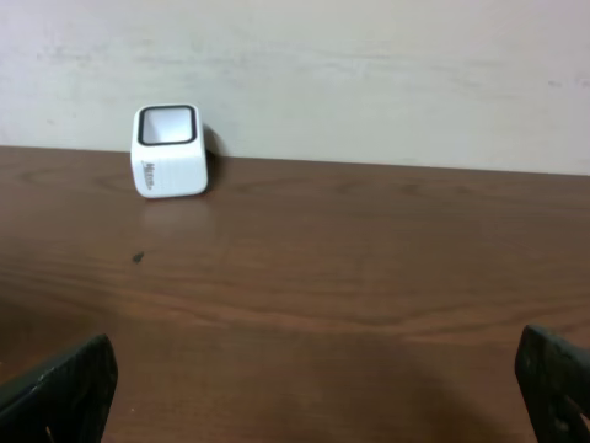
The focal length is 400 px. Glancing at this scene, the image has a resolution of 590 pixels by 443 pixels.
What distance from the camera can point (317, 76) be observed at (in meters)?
0.53

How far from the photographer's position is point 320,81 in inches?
21.08

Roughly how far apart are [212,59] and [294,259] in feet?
1.02

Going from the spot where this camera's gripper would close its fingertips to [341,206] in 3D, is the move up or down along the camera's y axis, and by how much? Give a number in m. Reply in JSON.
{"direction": "up", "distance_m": 0.053}

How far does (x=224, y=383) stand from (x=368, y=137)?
0.40 m

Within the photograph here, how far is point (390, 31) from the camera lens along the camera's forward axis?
0.49 meters

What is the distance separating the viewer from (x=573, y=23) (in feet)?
1.52

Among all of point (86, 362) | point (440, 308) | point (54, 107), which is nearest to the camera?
point (86, 362)

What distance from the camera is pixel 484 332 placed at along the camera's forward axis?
1.033 ft

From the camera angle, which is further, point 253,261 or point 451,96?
point 451,96

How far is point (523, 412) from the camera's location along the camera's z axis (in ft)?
0.84

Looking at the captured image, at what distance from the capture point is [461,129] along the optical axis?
0.54m

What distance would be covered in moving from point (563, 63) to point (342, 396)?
492 mm

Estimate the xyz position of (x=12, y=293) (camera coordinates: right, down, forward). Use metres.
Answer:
(-0.246, 0.063, 0.355)

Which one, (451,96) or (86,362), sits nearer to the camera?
(86,362)

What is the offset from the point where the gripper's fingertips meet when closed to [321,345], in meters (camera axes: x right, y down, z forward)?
(0.018, 0.060, 0.211)

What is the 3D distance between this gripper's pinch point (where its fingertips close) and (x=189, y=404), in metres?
0.20

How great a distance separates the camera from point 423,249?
411 mm

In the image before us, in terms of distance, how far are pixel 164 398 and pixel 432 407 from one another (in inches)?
7.02

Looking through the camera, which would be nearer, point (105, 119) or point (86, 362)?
point (86, 362)

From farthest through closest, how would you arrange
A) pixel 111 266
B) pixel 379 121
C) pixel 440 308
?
pixel 379 121 → pixel 111 266 → pixel 440 308

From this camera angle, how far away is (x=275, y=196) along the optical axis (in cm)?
50.6

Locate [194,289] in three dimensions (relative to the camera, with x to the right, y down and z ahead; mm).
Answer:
(-89, 61, 360)

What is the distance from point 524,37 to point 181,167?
44.7cm

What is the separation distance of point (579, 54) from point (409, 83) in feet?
0.68

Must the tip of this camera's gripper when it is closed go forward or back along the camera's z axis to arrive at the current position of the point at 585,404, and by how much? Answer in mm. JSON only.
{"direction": "back", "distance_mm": 24}

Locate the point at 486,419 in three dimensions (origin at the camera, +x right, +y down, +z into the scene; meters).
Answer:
(0.124, 0.128, 0.253)
